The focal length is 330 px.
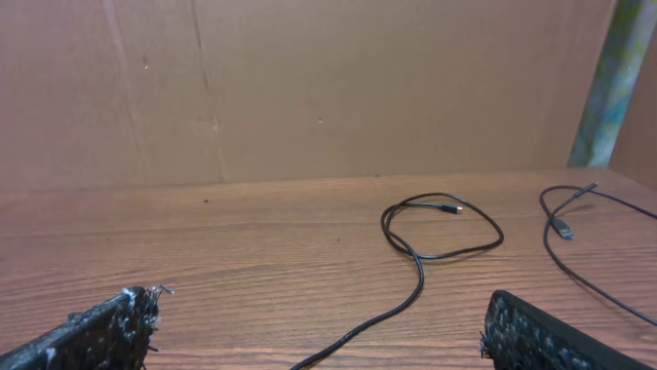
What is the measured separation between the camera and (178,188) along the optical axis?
0.64m

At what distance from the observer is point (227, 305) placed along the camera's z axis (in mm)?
354

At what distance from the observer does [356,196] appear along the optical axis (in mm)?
568

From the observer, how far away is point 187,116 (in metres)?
0.60

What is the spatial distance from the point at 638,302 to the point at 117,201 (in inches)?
29.23

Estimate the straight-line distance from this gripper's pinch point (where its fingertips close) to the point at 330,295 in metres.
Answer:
0.28

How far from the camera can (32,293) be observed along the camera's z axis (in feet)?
1.26

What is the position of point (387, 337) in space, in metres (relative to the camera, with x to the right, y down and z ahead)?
(0.057, 0.143, 0.308)

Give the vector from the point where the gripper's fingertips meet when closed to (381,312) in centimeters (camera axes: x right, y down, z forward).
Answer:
(5.6, 9.6, 24.0)

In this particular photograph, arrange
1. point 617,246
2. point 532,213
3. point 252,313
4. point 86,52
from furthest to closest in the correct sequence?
point 86,52 > point 532,213 > point 617,246 > point 252,313

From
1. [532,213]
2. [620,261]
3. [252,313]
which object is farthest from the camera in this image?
[532,213]

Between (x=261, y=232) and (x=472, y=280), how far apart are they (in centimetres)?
28.2

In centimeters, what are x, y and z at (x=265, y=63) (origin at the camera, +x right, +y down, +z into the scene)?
(-10.2, -20.4, 56.5)

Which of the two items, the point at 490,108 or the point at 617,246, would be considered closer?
the point at 617,246

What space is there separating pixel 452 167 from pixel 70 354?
0.65m

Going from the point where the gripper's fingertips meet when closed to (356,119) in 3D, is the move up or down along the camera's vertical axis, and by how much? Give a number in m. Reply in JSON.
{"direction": "up", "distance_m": 0.150}

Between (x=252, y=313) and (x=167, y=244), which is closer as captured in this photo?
(x=252, y=313)

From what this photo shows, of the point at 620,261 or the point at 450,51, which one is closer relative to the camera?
the point at 620,261

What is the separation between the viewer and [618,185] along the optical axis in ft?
1.84

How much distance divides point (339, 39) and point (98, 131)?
1.540 ft

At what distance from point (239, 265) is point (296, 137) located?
0.28 m

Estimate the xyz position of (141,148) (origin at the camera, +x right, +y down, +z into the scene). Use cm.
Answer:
(-34.8, -6.5, 62.4)

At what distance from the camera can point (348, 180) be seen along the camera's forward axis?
632mm

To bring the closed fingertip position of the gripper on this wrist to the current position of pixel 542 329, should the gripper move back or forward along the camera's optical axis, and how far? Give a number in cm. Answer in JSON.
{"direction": "back", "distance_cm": 2.2}

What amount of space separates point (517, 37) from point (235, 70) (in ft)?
1.56

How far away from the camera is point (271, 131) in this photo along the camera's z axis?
2.009 feet

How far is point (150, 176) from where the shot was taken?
64.7 centimetres
